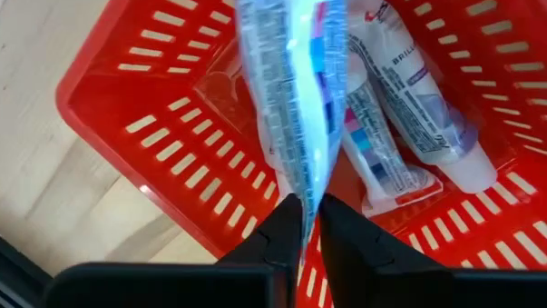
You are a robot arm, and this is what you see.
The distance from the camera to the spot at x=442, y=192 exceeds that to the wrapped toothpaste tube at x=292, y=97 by 60 millimetres.
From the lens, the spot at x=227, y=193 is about 119 millimetres away.
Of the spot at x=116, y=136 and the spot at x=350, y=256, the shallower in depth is the spot at x=350, y=256.
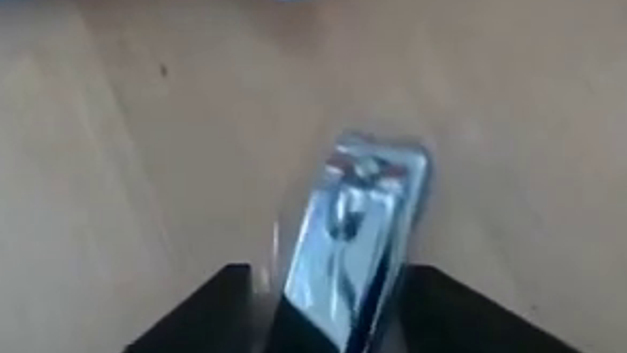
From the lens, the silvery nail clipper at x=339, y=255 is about 106 millimetres away.
